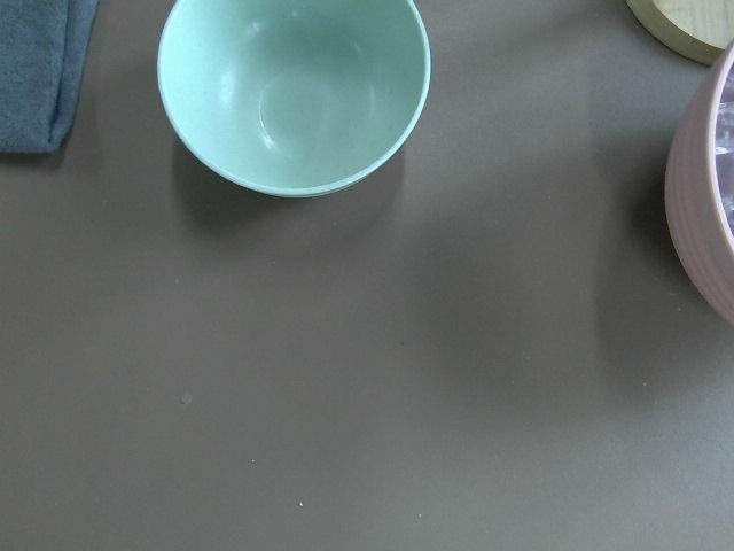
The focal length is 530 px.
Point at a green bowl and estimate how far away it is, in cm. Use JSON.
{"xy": [291, 96], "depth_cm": 31.0}
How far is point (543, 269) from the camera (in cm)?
30.9
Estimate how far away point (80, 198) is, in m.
0.31
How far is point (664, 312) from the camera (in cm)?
30.7
